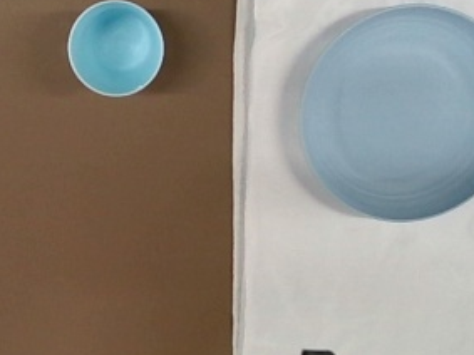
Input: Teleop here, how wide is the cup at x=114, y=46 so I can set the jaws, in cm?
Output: 8.3 centimeters.
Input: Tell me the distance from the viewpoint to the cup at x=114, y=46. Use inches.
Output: 23.2 inches.
